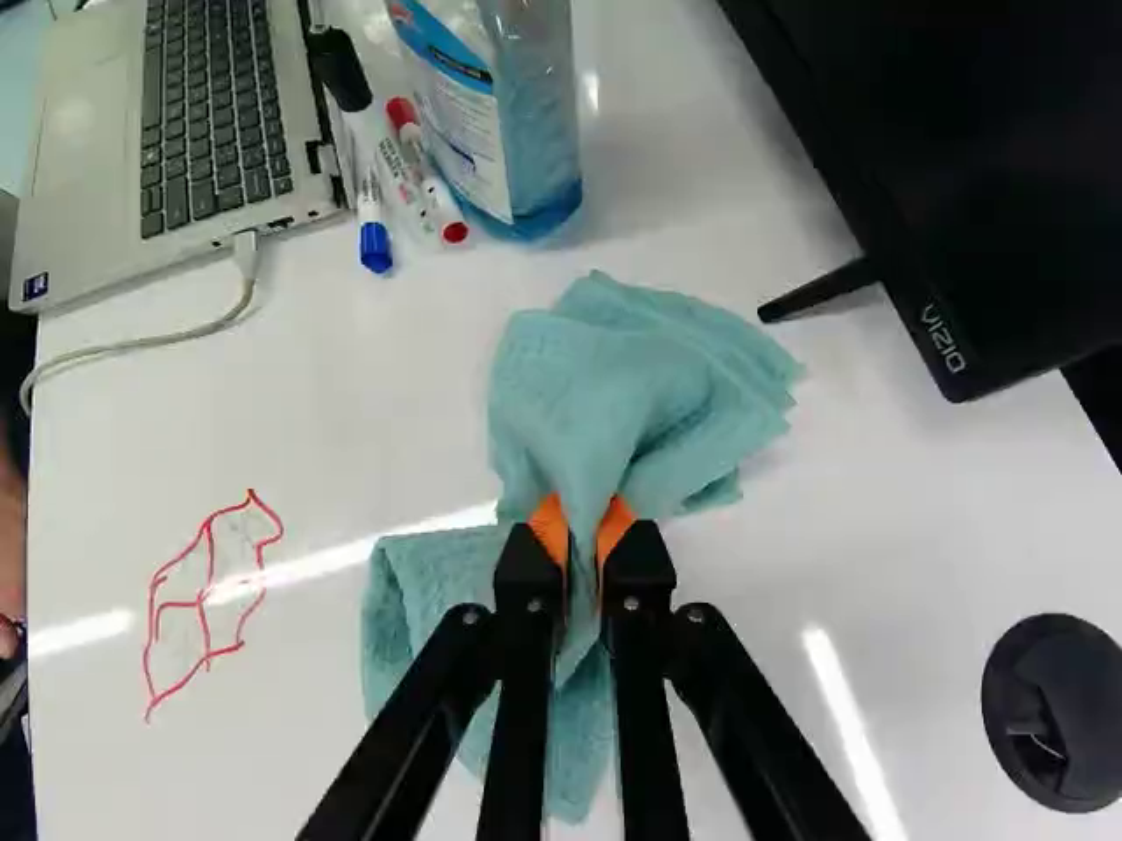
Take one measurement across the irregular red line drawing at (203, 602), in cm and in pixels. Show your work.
Actual span ≈ 9.7 cm
Opposite edges: (144, 665), (281, 522)
Span in pixels = √((281 − 144)² + (665 − 522)²) = 198 px
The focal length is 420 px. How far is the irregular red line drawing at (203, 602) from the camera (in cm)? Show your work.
Depth = focal length × actual span ÷ span in pixels = 420 × 9.7 ÷ 198 = 20.6 cm
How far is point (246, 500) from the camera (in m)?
0.229
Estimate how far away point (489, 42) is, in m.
0.161
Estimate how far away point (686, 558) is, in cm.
21.5
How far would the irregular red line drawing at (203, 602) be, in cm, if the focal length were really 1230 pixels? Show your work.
Depth = focal length × actual span ÷ span in pixels = 1230 × 9.7 ÷ 198 = 60.3 cm
